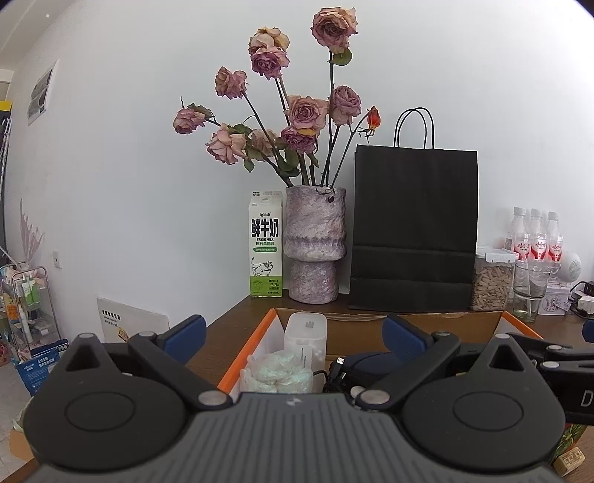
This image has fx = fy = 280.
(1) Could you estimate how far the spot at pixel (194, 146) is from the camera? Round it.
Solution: About 72 centimetres.
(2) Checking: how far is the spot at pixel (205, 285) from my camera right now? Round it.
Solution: About 78 centimetres.
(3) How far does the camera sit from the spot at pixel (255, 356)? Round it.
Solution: About 26 centimetres.
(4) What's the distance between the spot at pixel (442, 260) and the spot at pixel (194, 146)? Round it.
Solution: About 70 centimetres.
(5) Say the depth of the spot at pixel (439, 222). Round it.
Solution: About 49 centimetres.
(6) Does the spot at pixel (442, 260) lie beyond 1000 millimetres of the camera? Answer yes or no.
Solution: No.
